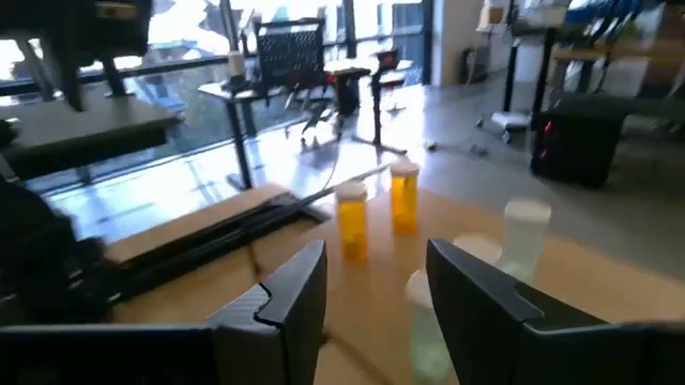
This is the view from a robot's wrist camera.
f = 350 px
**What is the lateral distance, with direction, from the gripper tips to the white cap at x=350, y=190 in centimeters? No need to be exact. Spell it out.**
left by one centimetre

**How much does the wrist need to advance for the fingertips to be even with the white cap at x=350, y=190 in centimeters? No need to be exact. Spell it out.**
fifteen centimetres

